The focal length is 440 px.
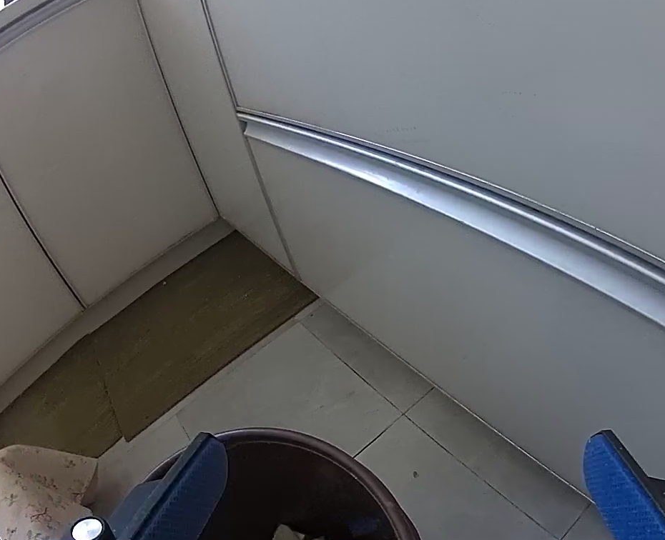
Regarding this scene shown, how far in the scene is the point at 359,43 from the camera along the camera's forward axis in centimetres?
30.7

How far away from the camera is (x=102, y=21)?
71.2 cm

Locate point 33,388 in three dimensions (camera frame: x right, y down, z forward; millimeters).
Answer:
(-796, 272, 925)

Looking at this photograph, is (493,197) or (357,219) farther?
(357,219)

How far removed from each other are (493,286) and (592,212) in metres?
0.128

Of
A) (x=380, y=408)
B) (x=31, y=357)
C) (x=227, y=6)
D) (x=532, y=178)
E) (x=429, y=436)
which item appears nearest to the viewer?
(x=532, y=178)

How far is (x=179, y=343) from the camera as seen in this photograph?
892 mm

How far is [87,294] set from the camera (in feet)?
3.108

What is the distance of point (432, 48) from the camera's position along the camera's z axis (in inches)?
9.92

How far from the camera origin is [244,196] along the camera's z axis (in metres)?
0.793

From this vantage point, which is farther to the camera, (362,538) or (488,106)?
(362,538)

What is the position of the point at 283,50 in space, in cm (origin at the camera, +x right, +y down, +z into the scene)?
(-5.6, -22.0, 40.3)

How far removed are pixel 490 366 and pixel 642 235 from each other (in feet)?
0.792

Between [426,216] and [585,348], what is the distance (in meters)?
0.166

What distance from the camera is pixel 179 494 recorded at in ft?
0.263

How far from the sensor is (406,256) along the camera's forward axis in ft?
1.392

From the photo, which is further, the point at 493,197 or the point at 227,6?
the point at 227,6

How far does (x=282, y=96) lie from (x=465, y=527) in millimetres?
563

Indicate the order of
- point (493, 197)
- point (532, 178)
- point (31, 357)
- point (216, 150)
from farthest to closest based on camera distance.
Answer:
point (31, 357)
point (216, 150)
point (493, 197)
point (532, 178)

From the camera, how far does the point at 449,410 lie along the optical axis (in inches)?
24.16

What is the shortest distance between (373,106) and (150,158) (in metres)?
0.741

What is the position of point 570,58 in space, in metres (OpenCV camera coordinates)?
(0.111, -0.109, 0.177)

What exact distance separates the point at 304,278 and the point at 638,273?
608 mm
